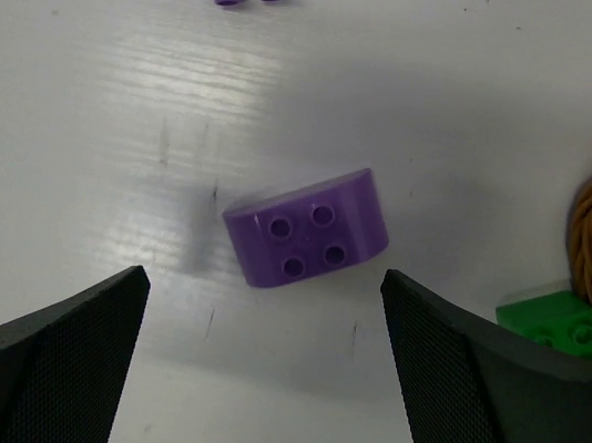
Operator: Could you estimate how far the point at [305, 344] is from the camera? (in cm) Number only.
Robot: 19.3
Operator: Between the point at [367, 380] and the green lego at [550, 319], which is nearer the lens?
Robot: green lego at [550, 319]
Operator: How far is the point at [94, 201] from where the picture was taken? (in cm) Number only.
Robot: 17.6
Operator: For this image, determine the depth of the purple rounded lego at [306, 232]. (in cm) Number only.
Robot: 16.0
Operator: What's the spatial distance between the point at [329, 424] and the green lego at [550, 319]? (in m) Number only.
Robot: 0.106
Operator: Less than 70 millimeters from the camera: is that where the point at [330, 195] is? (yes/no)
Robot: No
